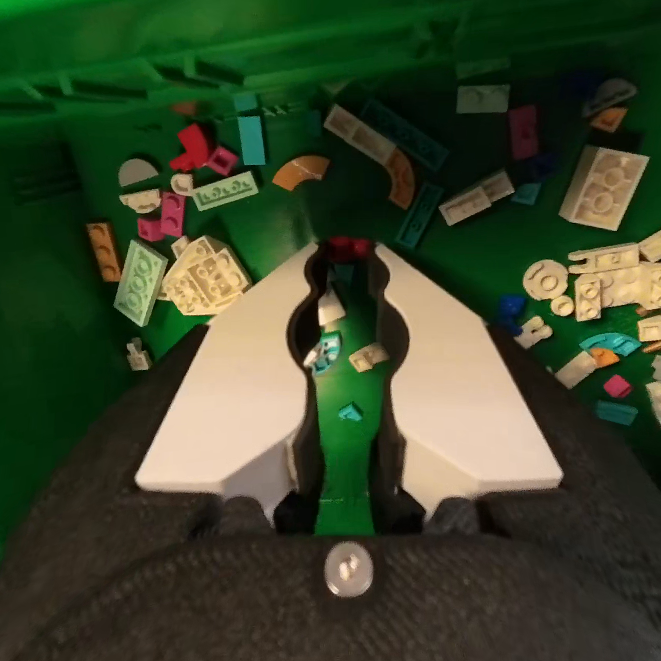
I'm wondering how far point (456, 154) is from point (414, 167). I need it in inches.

Approx. 0.6 in.

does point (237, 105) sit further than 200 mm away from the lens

No.

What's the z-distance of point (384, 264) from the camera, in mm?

Approx. 118 mm.

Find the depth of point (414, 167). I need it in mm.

Approx. 137 mm.

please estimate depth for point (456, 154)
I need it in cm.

Approx. 13.3 cm.

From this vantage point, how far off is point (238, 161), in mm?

Approx. 145 mm.

